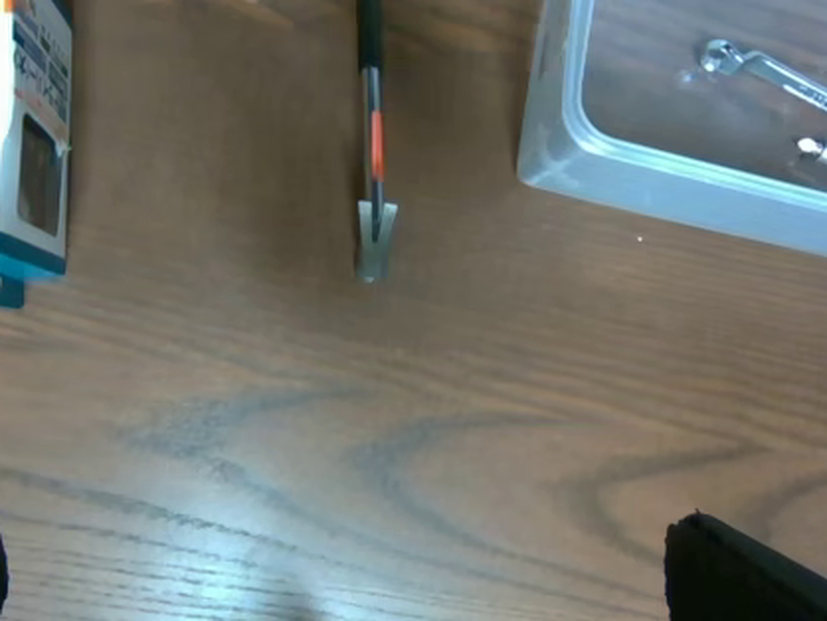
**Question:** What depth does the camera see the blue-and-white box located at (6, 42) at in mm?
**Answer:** About 249mm

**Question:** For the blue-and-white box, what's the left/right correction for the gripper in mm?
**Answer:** 138mm left

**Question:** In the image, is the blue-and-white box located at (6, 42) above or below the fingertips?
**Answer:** Above

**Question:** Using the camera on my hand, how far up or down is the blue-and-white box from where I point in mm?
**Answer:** 59mm up

